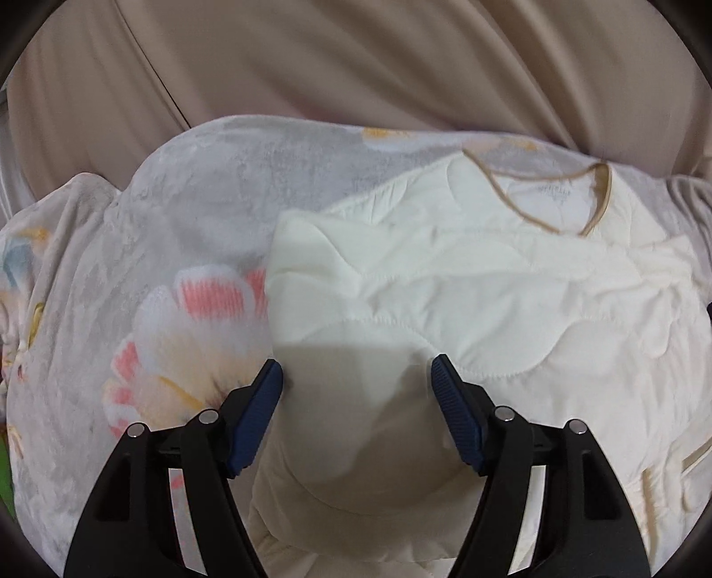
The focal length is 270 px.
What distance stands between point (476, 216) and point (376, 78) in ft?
0.74

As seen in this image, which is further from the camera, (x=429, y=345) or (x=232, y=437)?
(x=429, y=345)

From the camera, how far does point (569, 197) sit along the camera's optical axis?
192 millimetres

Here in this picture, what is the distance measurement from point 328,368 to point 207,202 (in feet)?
0.73

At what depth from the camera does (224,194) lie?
24.6 centimetres

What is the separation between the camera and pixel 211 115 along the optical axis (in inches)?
11.27

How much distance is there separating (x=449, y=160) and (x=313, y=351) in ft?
0.65

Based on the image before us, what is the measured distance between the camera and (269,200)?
0.813 ft

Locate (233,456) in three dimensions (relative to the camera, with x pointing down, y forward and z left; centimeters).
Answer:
(4.6, 6.1, 3.4)

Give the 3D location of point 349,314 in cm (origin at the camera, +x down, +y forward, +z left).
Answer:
(1.2, 13.4, 0.2)

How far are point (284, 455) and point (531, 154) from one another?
0.40 m

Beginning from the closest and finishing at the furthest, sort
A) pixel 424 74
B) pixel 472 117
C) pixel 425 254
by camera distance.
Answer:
pixel 425 254 → pixel 424 74 → pixel 472 117

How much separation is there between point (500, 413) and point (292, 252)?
128mm

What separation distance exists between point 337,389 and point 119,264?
286 mm

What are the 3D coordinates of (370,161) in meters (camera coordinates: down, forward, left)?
(-0.143, 0.280, -0.018)

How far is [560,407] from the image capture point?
0.315 ft

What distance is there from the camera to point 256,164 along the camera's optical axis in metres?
0.26

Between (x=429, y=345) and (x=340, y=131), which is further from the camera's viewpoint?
(x=340, y=131)

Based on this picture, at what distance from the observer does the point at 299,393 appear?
4.56 inches

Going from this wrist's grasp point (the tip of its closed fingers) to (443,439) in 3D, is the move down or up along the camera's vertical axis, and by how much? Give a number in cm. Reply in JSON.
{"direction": "down", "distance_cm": 2.8}

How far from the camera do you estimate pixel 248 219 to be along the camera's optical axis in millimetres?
237

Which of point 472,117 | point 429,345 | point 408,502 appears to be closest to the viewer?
point 408,502

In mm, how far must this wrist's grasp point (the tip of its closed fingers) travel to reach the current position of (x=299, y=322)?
33

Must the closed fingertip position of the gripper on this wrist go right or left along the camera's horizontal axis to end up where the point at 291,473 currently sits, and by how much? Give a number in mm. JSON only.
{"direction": "left", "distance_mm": 28}

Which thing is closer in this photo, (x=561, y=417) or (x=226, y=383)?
(x=561, y=417)

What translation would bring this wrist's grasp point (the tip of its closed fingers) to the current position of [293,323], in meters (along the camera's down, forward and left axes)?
(-0.019, 0.000, 0.029)

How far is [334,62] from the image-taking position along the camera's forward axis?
0.24 metres
